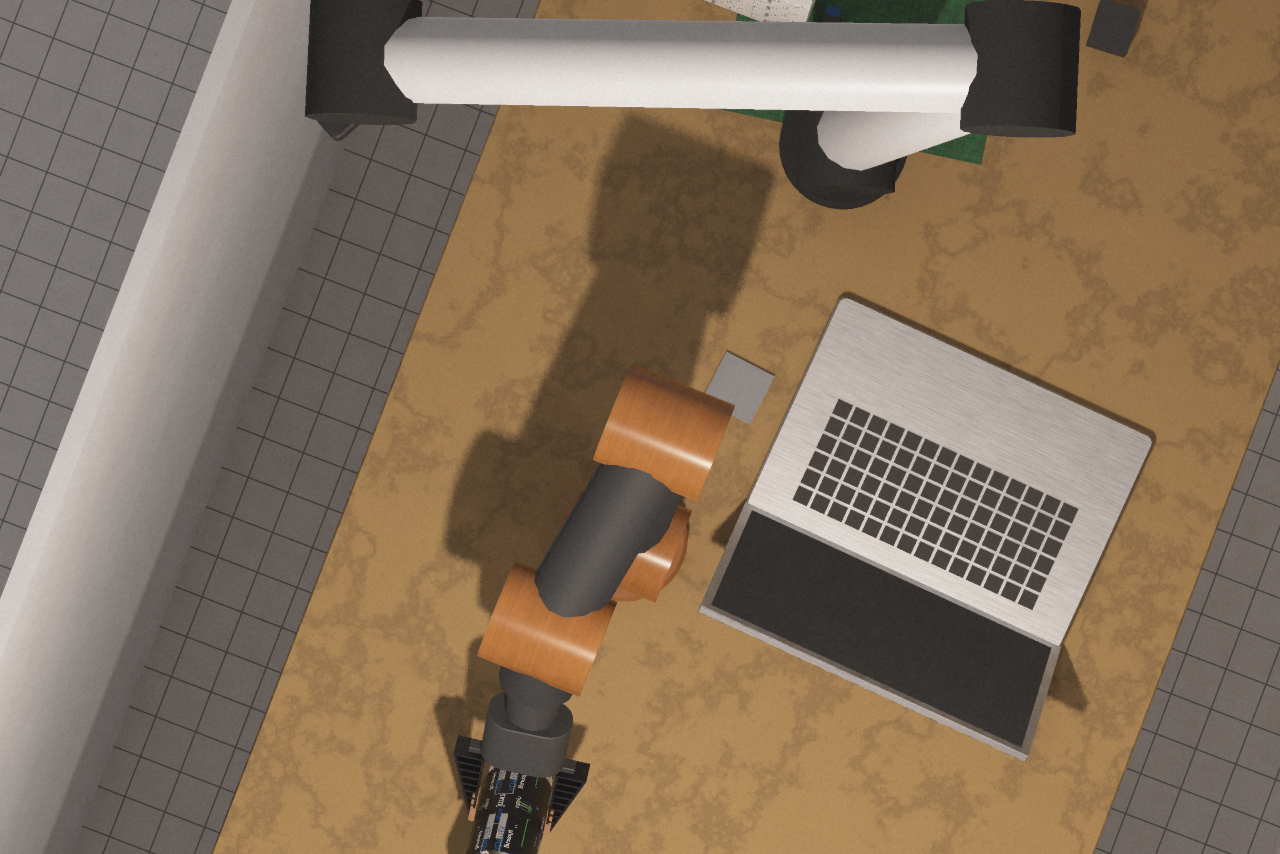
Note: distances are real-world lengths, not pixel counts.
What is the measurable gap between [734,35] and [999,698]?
87.2 cm

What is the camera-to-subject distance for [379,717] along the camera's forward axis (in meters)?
4.787

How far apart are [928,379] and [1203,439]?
0.926 ft

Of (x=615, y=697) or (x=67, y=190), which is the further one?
(x=67, y=190)

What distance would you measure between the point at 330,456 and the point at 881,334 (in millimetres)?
1122

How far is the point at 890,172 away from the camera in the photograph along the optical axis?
4.676m

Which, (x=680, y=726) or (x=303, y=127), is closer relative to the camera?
(x=680, y=726)

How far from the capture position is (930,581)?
4.779 metres

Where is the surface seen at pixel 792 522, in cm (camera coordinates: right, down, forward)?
(15.2, 9.5, 478.1)

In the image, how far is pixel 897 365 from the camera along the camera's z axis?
4.787m

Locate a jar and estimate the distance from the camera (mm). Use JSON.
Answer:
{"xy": [510, 814], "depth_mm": 4654}

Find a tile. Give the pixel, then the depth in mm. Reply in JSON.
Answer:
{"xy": [740, 386], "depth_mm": 4793}

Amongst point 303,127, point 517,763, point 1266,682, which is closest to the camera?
point 517,763

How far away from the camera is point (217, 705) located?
571.0 cm

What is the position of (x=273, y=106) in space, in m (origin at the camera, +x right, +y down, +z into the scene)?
(-0.369, -0.323, 4.834)

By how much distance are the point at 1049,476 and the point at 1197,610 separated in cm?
98.1

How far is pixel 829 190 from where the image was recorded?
4.714 metres

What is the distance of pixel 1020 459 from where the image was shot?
15.694 ft

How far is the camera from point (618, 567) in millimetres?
4462
